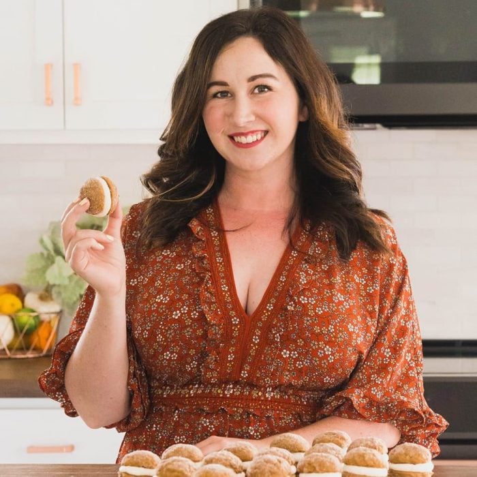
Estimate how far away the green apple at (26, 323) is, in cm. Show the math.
Opposite edges: (13, 321), (40, 321)
Physical size ≈ 8.3 cm
Size in pixels = 40 − 13 = 27 px
Focal length ≈ 1500 px
Distance = focal length × physical size ÷ size in pixels = 1500 × 8.3 ÷ 27 = 461.1 cm
